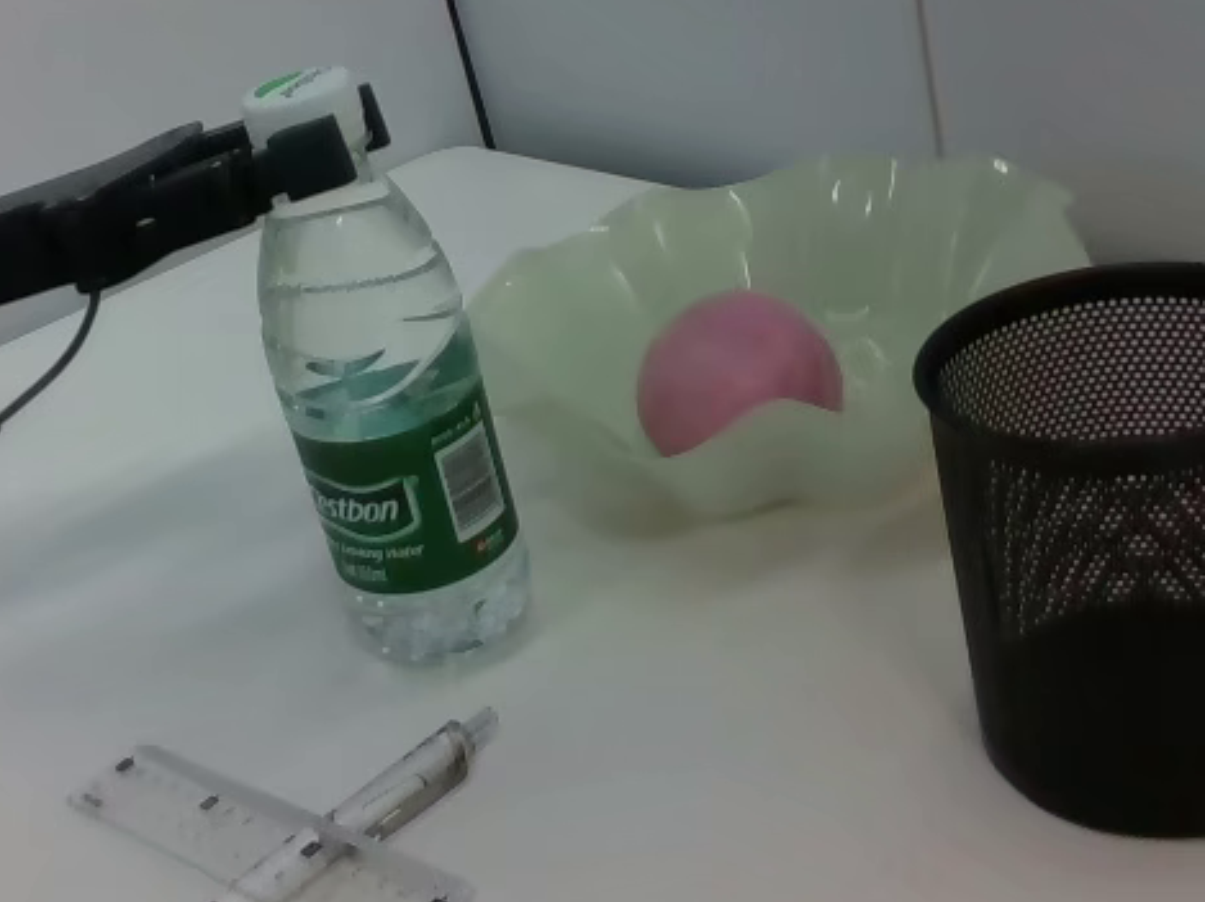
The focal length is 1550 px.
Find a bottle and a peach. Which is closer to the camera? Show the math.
Bottle: pixel (396, 427), depth ≈ 43.6 cm
Peach: pixel (741, 379), depth ≈ 49.2 cm
Compare the depths: 43.6 < 49.2
Closer to the camera: bottle
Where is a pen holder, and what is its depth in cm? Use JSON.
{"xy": [1077, 533], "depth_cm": 31.8}
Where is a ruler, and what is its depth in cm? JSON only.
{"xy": [181, 808], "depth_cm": 44.9}
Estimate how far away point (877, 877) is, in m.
0.357
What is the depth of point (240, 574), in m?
0.564
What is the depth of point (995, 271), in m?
0.546
